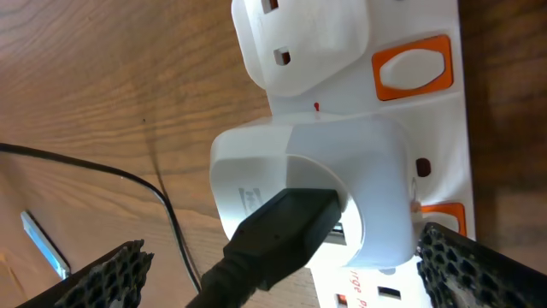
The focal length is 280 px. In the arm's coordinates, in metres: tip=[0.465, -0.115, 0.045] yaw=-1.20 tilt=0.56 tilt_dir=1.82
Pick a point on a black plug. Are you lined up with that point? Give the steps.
Black plug: at (279, 235)
Spot straight below the gripper: (330, 188)
Error right in the image ≈ 0.019 m (measured in the arm's xy plane; from this camera angle, the point appears left of the landing spot)
Error up in the image ≈ 0.032 m (measured in the arm's xy plane; from this camera angle, the point appears below the landing spot)
Image right, in the arm's axes = (cos(yaw), sin(yaw)) = (cos(-1.20), sin(-1.20)) = (0.362, -0.932)
Image up, in the arm's axes = (-sin(yaw), cos(yaw)) = (0.932, 0.362)
Move = error right × image right + error up × image up = 0.019 × (0.362, -0.932) + 0.032 × (0.932, 0.362) = (0.037, -0.006) m
Goal = tip + move = (0.465, -0.115) + (0.037, -0.006) = (0.502, -0.121) m
Distance to move = √(0.037² + (-0.006)²) = 0.037 m
Lined up (within 0.02 m)? 0.037 ≥ 0.02, so no
